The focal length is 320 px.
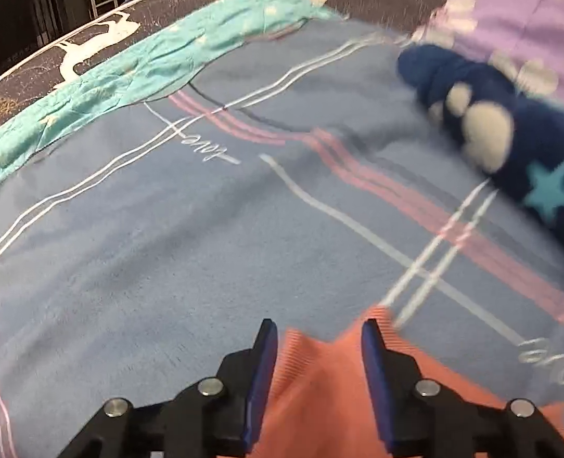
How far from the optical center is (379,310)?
0.554ft

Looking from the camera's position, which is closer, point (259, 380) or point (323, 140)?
point (259, 380)

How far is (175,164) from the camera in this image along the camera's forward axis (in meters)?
0.296

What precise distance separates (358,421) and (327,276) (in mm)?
86

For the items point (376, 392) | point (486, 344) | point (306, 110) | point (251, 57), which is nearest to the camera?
point (376, 392)

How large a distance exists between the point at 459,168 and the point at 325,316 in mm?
191

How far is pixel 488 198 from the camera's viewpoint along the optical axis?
0.745 feet

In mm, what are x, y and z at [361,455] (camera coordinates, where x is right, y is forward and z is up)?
(33, 114, -102)

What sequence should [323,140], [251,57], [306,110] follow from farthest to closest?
[251,57]
[306,110]
[323,140]

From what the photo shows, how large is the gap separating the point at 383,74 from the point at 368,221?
0.295 m

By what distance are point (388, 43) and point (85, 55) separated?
1.806ft

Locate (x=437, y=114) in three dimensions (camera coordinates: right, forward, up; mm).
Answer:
(161, 296, 125)

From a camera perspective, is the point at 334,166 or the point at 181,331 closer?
the point at 181,331

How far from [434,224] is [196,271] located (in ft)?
0.533

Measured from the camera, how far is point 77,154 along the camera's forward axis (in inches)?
12.28

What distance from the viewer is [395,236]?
7.91 inches

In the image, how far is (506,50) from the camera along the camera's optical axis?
523 mm

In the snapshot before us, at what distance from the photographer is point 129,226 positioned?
8.85 inches

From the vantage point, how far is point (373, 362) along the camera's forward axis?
0.091m

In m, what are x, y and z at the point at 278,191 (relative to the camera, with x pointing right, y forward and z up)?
(-0.003, 0.231, 0.027)

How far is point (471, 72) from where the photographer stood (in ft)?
0.806

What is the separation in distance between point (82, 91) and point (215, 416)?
1.612 feet

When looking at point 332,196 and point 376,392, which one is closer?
point 376,392
